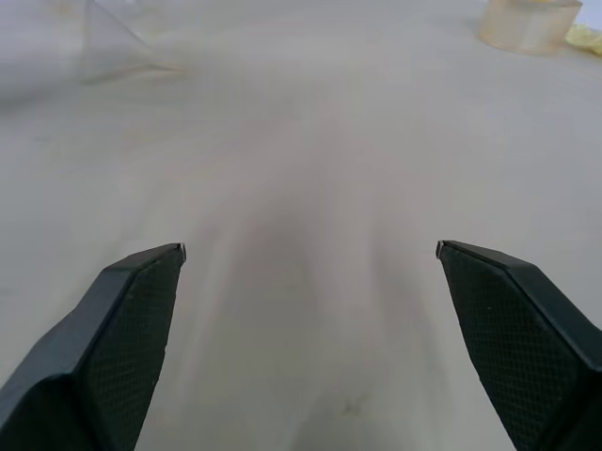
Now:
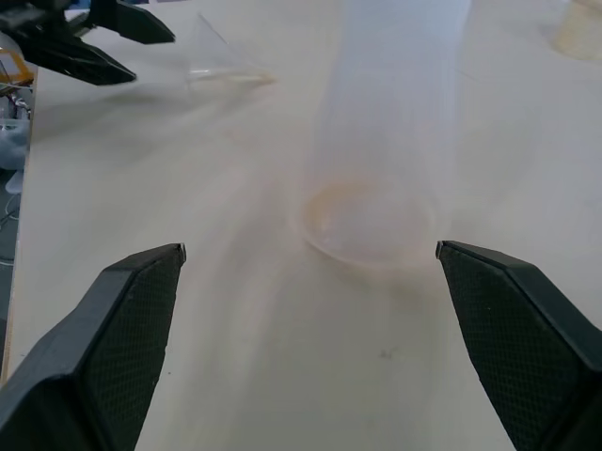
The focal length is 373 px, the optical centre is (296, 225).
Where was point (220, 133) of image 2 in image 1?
[112, 128]
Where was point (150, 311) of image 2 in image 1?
on the gripper
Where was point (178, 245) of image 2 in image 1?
on the gripper
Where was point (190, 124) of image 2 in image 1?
[73, 118]
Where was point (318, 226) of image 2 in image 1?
[233, 238]
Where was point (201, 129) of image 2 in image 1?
[87, 123]
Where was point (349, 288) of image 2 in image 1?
[274, 320]
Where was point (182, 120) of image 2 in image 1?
[62, 113]
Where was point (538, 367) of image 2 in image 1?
on the gripper
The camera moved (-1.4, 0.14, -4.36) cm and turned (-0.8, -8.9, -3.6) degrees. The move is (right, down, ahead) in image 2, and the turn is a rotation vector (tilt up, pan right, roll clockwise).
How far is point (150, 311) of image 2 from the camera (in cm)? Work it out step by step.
In image 1: it moves with the camera, so can't triangulate
Depth by eye ≈ 7.7 cm
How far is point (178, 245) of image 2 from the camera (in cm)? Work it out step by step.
In image 1: it moves with the camera, so can't triangulate
Depth by eye ≈ 10.0 cm
